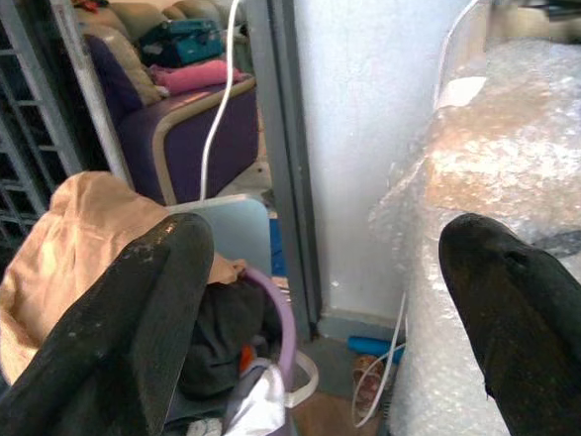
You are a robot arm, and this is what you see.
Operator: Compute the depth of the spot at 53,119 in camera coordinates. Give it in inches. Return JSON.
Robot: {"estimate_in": 42.4}
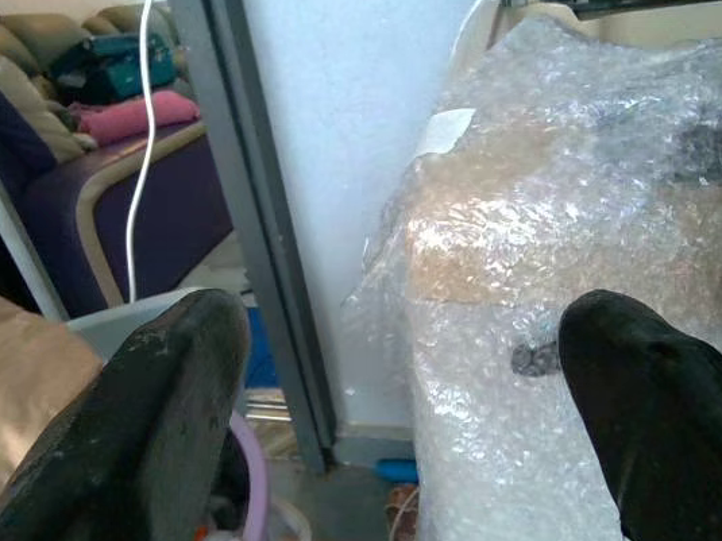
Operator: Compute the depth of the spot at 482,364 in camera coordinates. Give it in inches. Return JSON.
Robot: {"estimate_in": 10.5}
